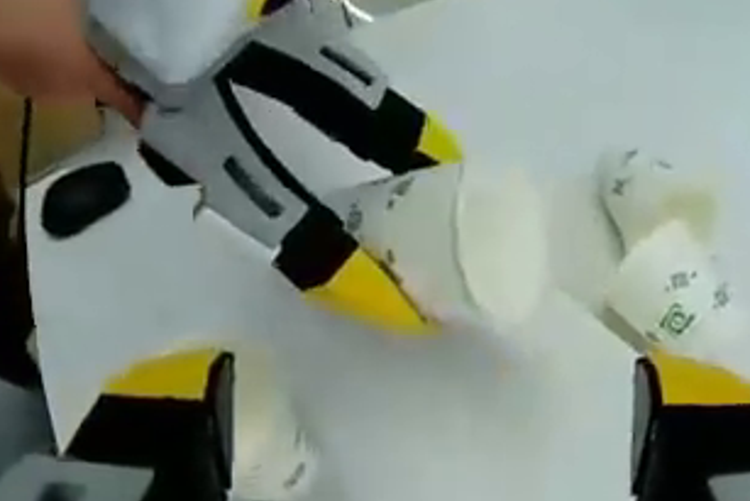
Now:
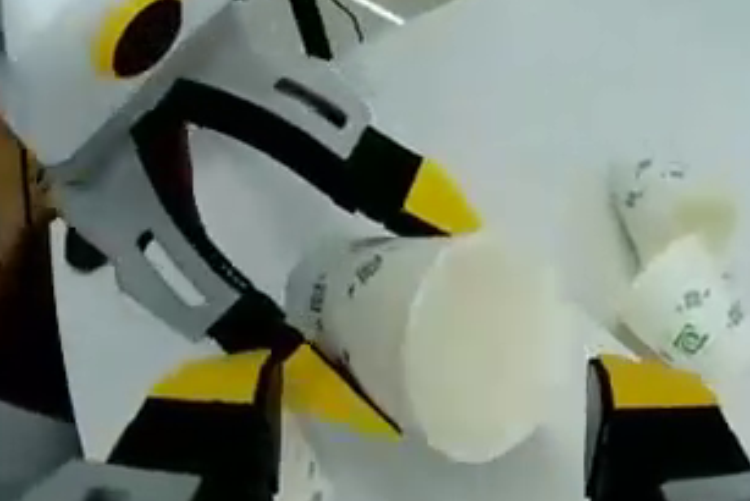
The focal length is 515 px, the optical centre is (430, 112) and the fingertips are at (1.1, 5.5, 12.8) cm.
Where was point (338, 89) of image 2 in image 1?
[363, 58]
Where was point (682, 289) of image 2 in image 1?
[669, 271]
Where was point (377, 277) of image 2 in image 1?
[410, 194]
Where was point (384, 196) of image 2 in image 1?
[394, 145]
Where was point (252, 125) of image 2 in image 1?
[295, 84]
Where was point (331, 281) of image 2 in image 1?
[365, 205]
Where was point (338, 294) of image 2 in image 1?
[375, 212]
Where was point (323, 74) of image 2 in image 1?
[350, 46]
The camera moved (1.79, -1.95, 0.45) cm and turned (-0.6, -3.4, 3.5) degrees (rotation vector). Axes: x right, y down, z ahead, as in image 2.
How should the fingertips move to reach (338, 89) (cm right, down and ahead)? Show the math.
Same point in image 1: (363, 58)
Lens distortion: small
Corrected for the turn = (363, 58) rotated by (0.6, 3.4, -3.5) degrees = (390, 56)
Shift in x = 390 − 338 = 52 px
Pixels from centre = 390 − 430 = -40 px
Depth = (focal length × move right − pixels from centre × move ahead) / shift = (515 × 1.79 − (-40) × 0.45) / 52 = (921.85 − (-18)) / 52 = 939.85 / 52 = 18.1 cm
Right of the camera = (x − centre x) × depth / focal length = (338 − 430) × 18.1 / 515 = -3.2 cm
Down from the camera = (y − centre y) × depth / focal length = (89 − 112) × 18.1 / 515 = -0.8 cm
Offset = (right, down, depth) − fingertips = (-3.2, -0.8, 18.1) − (1.1, 5.5, 12.8) = (-4.3, -6.3, 5.3) cm
Between the fingers? no
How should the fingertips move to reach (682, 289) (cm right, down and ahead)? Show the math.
Same point in image 1: (669, 271)
Lens distortion: too large to triangulate
Estimated depth ≈ 24.6 cm
Right of the camera ≈ 13.8 cm
Down from the camera ≈ 9.7 cm
Offset = (right, down, depth) − fingertips = (13.8, 9.7, 24.6) − (1.1, 5.5, 12.8) = (12.7, 4.2, 11.8) cm
Between the fingers? no
